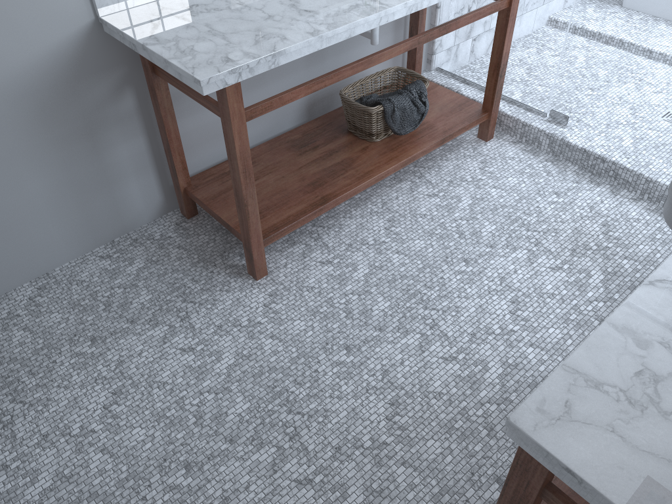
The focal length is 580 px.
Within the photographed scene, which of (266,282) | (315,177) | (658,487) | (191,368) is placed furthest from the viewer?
(315,177)

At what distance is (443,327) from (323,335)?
0.43 meters

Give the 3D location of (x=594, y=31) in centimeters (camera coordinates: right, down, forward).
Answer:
(214, -182, 482)

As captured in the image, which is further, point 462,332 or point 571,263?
point 571,263

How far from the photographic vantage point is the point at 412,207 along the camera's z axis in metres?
2.55

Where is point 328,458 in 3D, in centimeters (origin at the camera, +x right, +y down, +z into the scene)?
(-2, 60, 171)

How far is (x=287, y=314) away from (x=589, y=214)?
54.1 inches

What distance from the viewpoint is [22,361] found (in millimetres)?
1985

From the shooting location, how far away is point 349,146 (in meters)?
2.61

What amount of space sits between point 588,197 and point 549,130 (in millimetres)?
411

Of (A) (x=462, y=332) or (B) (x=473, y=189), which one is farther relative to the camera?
(B) (x=473, y=189)

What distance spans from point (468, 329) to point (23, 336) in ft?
5.16

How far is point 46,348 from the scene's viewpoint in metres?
2.02

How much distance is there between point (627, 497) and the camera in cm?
84

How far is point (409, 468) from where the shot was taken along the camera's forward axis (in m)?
1.68

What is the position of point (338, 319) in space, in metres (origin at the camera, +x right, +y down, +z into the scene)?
(0.01, 0.24, 2.09)

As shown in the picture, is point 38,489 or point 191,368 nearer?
point 38,489

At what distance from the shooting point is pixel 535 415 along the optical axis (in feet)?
3.10

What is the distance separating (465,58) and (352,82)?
2896mm

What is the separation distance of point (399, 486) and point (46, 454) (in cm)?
105

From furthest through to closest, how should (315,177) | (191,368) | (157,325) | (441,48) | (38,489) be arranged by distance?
(441,48), (315,177), (157,325), (191,368), (38,489)

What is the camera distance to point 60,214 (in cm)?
221

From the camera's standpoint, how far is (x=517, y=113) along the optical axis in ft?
9.52
